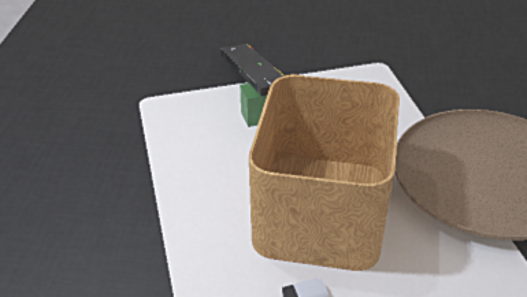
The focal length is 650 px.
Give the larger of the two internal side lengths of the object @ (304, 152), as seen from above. 0.161 m
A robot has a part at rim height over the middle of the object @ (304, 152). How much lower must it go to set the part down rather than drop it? 0.117 m
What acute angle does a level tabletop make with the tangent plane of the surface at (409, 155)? 22 deg
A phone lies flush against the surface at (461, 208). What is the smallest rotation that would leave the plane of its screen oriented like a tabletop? 0 deg
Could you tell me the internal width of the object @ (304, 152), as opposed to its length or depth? 0.132 m
